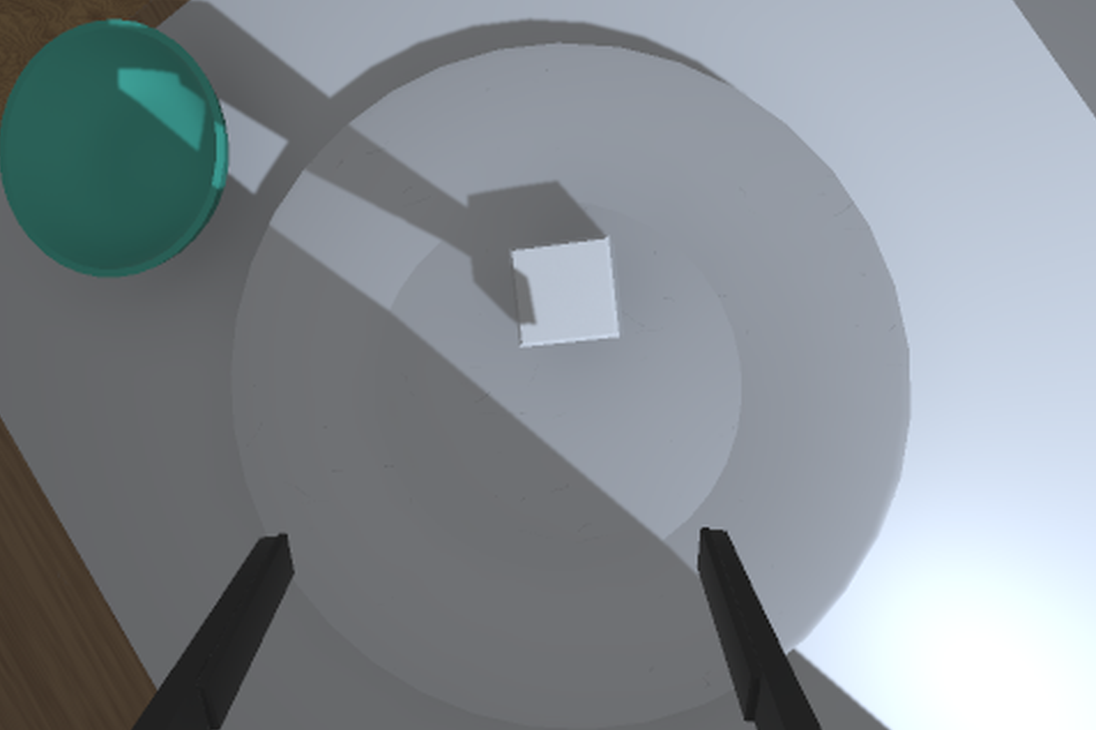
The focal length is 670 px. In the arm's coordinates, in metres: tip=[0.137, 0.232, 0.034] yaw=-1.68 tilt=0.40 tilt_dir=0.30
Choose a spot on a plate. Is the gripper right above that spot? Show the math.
Plate: pixel (576, 454)
Where the gripper would land: (565, 449)
Error right in the image ~ 0.003 m
Error up in the image ~ -0.002 m
Image right, in the arm's axes = (cos(yaw), sin(yaw)) = (cos(-1.68), sin(-1.68)) = (-0.109, -0.994)
Image up, in the arm's axes = (-sin(yaw), cos(yaw)) = (0.994, -0.109)
Move = error right * image right + error up * image up = 0.003 * (-0.109, -0.994) + (-0.002) * (0.994, -0.109) = (-0.002, -0.003) m
Target = tip + move = (0.137, 0.232) + (-0.002, -0.003) = (0.135, 0.229) m
Length of the move = sqrt((-0.002)**2 + (-0.003)**2) = 0.004 m
Lined up (within 0.02 m)? 0.004 < 0.02, so yes
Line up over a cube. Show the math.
Cube: pixel (567, 291)
Where the gripper would land: (565, 449)
Error right in the image ~ 0.005 m
Error up in the image ~ 0.055 m
Image right, in the arm's axes = (cos(yaw), sin(yaw)) = (cos(-1.68), sin(-1.68)) = (-0.109, -0.994)
Image up, in the arm's axes = (-sin(yaw), cos(yaw)) = (0.994, -0.109)
Move = error right * image right + error up * image up = 0.005 * (-0.109, -0.994) + 0.055 * (0.994, -0.109) = (0.054, -0.011) m
Target = tip + move = (0.137, 0.232) + (0.054, -0.011) = (0.191, 0.221) m
Length of the move = sqrt(0.054**2 + (-0.011)**2) = 0.055 m
Lined up before moving (within 0.02 m)? 0.055 >= 0.02, so no
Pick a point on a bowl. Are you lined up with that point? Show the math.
Bowl: pixel (113, 148)
Where the gripper would land: (565, 449)
Error right in the image ~ -0.178 m
Error up in the image ~ 0.116 m
Image right, in the arm's axes = (cos(yaw), sin(yaw)) = (cos(-1.68), sin(-1.68)) = (-0.109, -0.994)
Image up, in the arm's axes = (-sin(yaw), cos(yaw)) = (0.994, -0.109)
Move = error right * image right + error up * image up = -0.178 * (-0.109, -0.994) + 0.116 * (0.994, -0.109) = (0.135, 0.164) m
Target = tip + move = (0.137, 0.232) + (0.135, 0.164) = (0.272, 0.396) m
Length of the move = sqrt(0.135**2 + 0.164**2) = 0.212 m
Lined up (within 0.02 m)? 0.212 >= 0.02, so no
